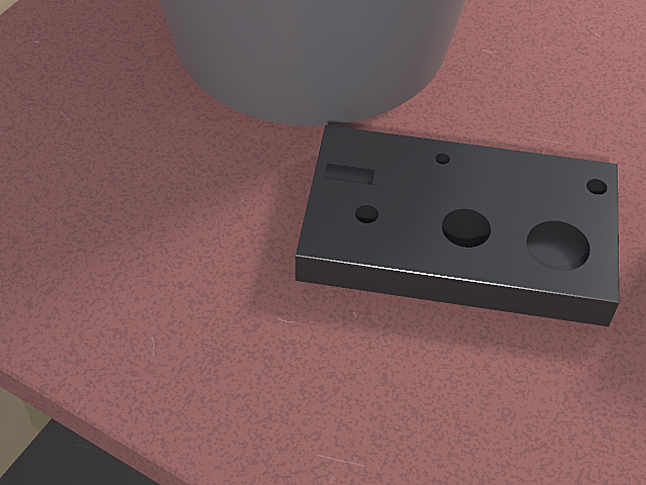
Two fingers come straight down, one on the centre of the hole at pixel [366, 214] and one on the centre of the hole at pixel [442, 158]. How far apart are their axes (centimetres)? 6.5 centimeters
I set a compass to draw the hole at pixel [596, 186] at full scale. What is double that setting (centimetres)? 1.3 centimeters
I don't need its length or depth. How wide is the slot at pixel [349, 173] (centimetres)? 1.2 centimeters
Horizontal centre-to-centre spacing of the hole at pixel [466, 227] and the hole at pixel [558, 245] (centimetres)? 5.3 centimeters
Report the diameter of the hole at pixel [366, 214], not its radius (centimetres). 1.4 centimeters
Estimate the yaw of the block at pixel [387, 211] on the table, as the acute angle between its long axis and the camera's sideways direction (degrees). 9°
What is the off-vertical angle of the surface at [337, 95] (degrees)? 8°
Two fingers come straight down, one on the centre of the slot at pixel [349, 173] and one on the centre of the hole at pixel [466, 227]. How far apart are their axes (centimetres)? 7.9 centimeters
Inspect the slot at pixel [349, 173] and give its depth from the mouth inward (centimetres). 0.3 centimeters
